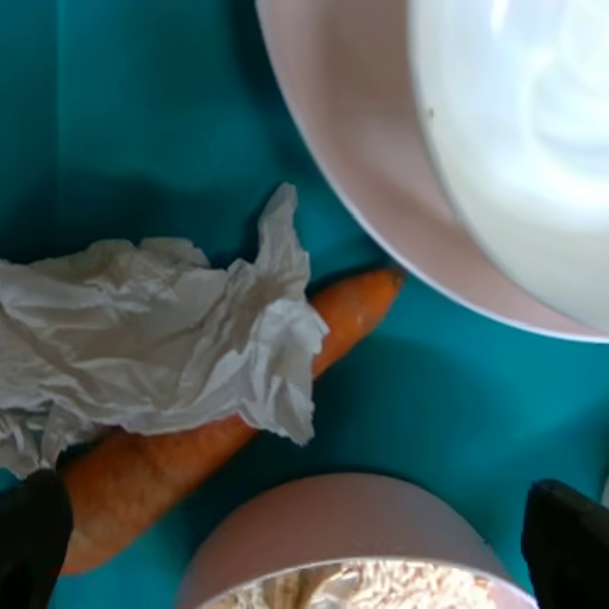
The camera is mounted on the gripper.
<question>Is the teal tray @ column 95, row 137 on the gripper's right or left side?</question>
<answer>Left</answer>
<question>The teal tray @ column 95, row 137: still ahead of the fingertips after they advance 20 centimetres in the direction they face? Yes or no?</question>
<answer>No</answer>
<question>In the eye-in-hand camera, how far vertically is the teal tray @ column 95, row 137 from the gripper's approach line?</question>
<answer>Up by 5.0 centimetres</answer>
